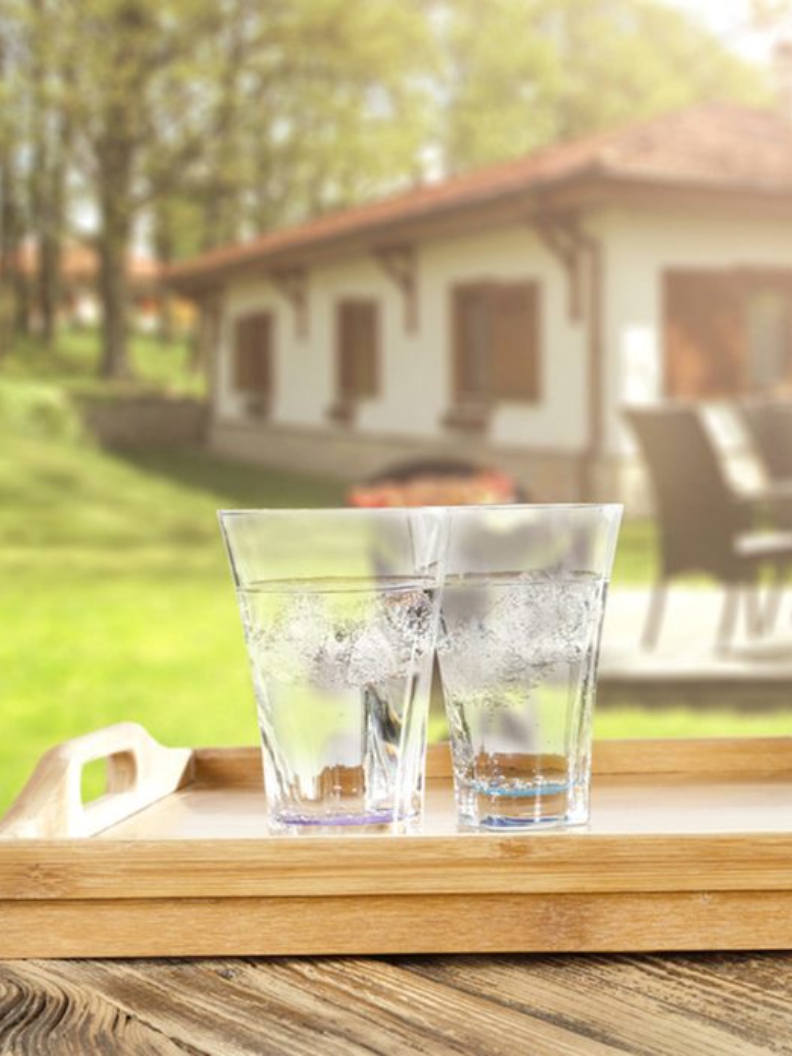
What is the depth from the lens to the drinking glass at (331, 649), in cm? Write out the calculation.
Edge pixels: (331, 509), (331, 830)
Actual size across the line of sight ~ 14.8 cm
Size in the image = 830 - 509 = 321 px
Focal length ~ 1750 px
Distance from the camera = focal length * actual size / size in the image = 1750 * 14.8 / 321 = 80.7 cm
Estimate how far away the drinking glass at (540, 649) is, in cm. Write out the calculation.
Edge pixels: (536, 504), (504, 830)
Actual size across the line of sight ~ 15.2 cm
Size in the image = sqrt((536 - 504)**2 + (830 - 504)**2) = 328 px
Distance from the camera = focal length * actual size / size in the image = 1750 * 15.2 / 328 = 81.1 cm
